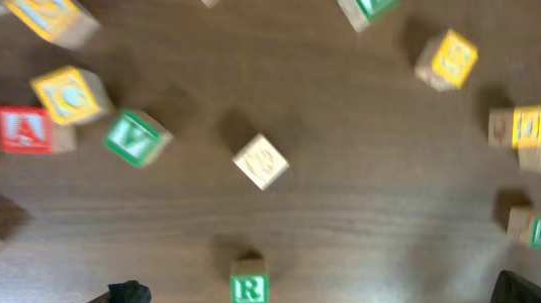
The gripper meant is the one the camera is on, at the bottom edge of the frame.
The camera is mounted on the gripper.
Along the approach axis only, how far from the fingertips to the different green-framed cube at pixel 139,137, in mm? 152 mm
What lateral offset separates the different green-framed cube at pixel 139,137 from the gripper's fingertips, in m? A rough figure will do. left 0.12 m
